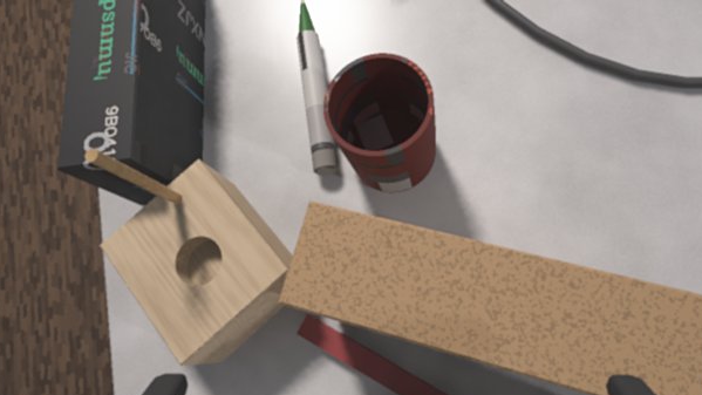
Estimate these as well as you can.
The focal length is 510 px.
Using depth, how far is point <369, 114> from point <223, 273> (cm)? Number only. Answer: 9
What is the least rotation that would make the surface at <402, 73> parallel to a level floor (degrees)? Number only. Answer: 90
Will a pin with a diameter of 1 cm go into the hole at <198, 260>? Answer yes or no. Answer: Yes.
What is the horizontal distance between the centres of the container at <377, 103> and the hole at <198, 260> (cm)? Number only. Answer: 9
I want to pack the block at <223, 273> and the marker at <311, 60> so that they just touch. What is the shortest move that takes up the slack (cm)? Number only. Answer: 3
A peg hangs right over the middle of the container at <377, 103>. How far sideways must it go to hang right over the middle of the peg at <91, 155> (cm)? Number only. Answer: 9
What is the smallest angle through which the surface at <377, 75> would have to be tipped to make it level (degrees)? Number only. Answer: 90
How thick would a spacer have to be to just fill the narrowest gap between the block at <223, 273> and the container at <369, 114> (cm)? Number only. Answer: 5
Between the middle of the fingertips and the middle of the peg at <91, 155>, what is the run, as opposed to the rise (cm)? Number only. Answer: 11
